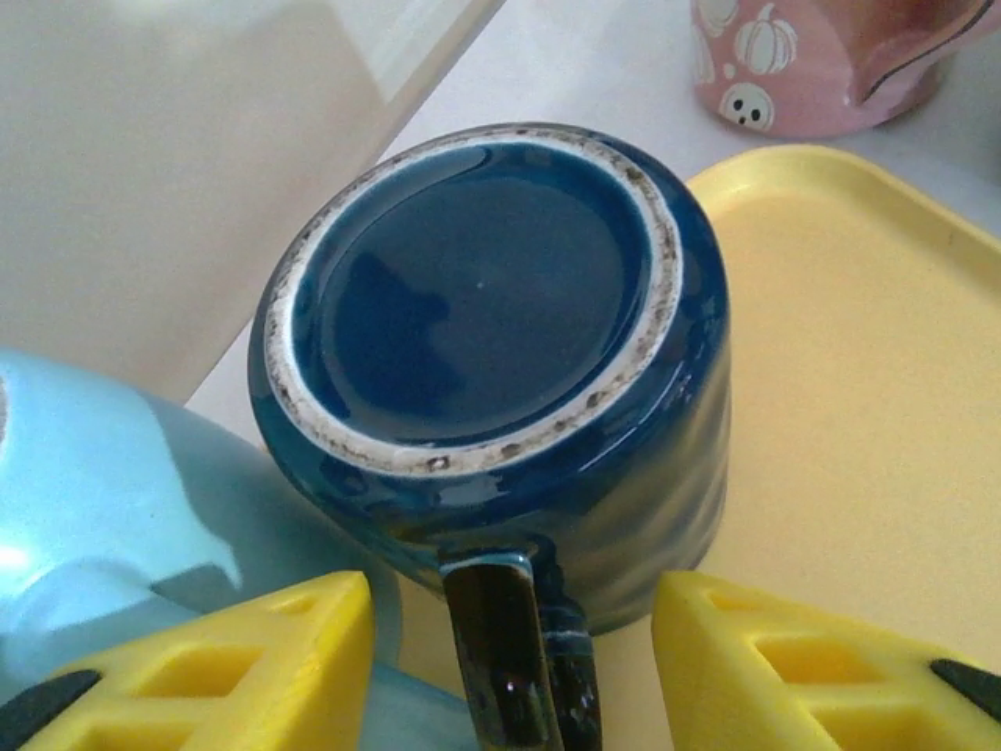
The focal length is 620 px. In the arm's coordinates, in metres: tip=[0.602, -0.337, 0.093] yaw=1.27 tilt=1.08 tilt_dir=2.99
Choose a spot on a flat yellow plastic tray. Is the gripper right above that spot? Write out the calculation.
Flat yellow plastic tray: at (878, 393)
Where the gripper would land: (511, 603)
Error right in the picture ~ 0.082 m
Error up in the picture ~ 0.062 m
Picture right, in the arm's axes = (cos(yaw), sin(yaw)) = (cos(1.27), sin(1.27)) = (0.296, 0.955)
Picture up, in the arm's axes = (-sin(yaw), cos(yaw)) = (-0.955, 0.296)
Move = error right * picture right + error up * picture up = 0.082 * (0.296, 0.955) + 0.062 * (-0.955, 0.296) = (-0.035, 0.097) m
Target = tip + move = (0.602, -0.337) + (-0.035, 0.097) = (0.567, -0.240) m
Length of the move = sqrt((-0.035)**2 + 0.097**2) = 0.103 m
Lined up (within 0.02 m)? 0.103 >= 0.02, so no
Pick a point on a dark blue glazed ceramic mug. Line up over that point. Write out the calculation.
Dark blue glazed ceramic mug: at (485, 313)
Where the gripper would land: (511, 603)
Error right in the picture ~ 0.002 m
Error up in the picture ~ 0.041 m
Picture right, in the arm's axes = (cos(yaw), sin(yaw)) = (cos(1.27), sin(1.27)) = (0.296, 0.955)
Picture up, in the arm's axes = (-sin(yaw), cos(yaw)) = (-0.955, 0.296)
Move = error right * picture right + error up * picture up = 0.002 * (0.296, 0.955) + 0.041 * (-0.955, 0.296) = (-0.039, 0.014) m
Target = tip + move = (0.602, -0.337) + (-0.039, 0.014) = (0.563, -0.323) m
Length of the move = sqrt((-0.039)**2 + 0.014**2) = 0.041 m
Lined up to begin with (within 0.02 m)? 0.041 >= 0.02, so no
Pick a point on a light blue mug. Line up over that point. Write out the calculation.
Light blue mug: at (110, 485)
Where the gripper would land: (511, 603)
Error right in the picture ~ -0.050 m
Error up in the picture ~ 0.012 m
Picture right, in the arm's axes = (cos(yaw), sin(yaw)) = (cos(1.27), sin(1.27)) = (0.296, 0.955)
Picture up, in the arm's axes = (-sin(yaw), cos(yaw)) = (-0.955, 0.296)
Move = error right * picture right + error up * picture up = -0.050 * (0.296, 0.955) + 0.012 * (-0.955, 0.296) = (-0.026, -0.044) m
Target = tip + move = (0.602, -0.337) + (-0.026, -0.044) = (0.576, -0.381) m
Length of the move = sqrt((-0.026)**2 + (-0.044)**2) = 0.051 m
Lined up to begin with (within 0.02 m)? 0.051 >= 0.02, so no
